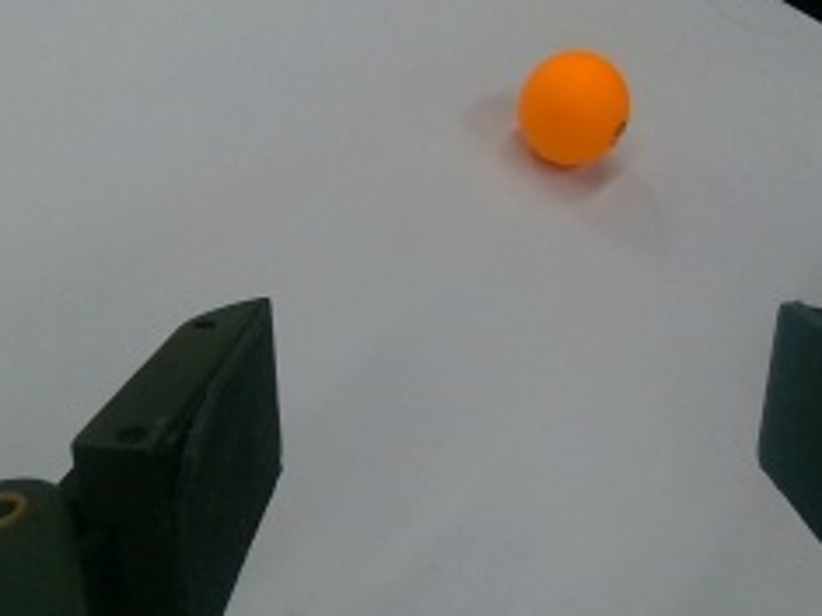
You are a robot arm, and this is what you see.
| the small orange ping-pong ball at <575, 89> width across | 3.8 cm |
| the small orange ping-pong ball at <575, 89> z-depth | 26.3 cm |
